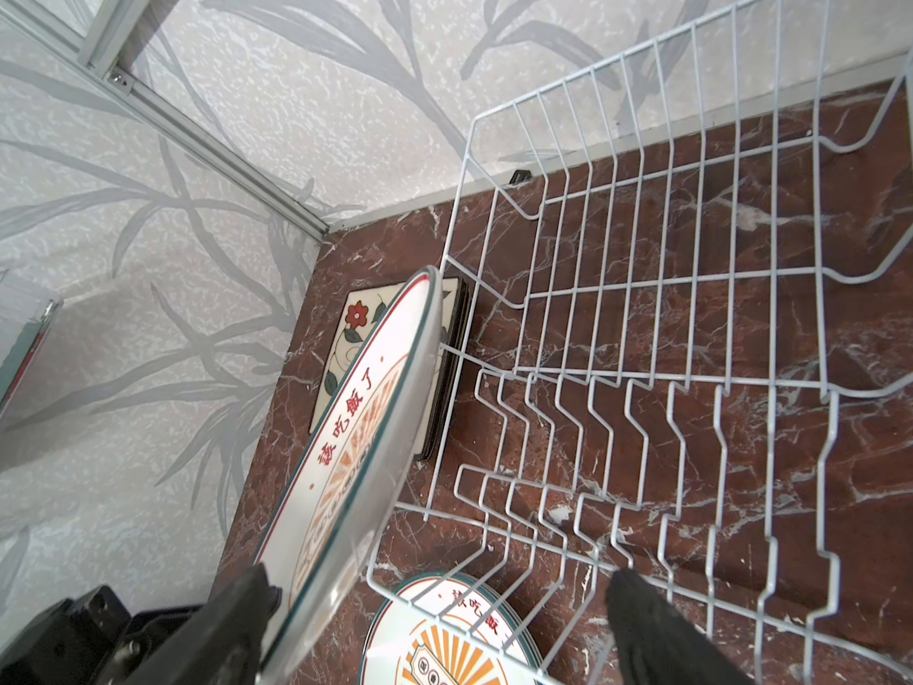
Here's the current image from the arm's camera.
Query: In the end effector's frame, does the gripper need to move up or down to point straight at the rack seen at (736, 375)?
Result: The gripper should go down.
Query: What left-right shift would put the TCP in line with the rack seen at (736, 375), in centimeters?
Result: Around 24.5 centimeters to the right.
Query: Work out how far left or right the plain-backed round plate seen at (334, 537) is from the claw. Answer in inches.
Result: Probably 0.9 inches to the left.
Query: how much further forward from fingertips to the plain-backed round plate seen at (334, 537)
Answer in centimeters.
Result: It's 0.7 centimeters.
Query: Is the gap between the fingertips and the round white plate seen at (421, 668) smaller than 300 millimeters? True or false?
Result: False
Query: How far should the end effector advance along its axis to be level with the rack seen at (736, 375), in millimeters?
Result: About 212 millimeters.
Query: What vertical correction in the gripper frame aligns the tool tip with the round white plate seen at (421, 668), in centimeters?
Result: The gripper should go 33.1 centimeters down.
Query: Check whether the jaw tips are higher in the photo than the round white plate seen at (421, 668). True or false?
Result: True.
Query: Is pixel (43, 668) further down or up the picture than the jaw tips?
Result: In the picture, pixel (43, 668) appears further down.
